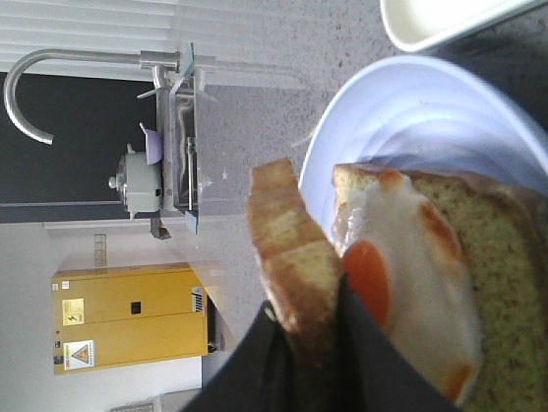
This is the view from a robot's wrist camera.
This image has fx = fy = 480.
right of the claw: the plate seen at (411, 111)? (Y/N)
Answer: Y.
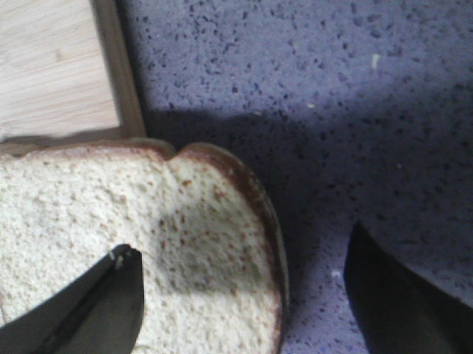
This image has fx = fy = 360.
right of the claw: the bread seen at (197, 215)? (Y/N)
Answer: N.
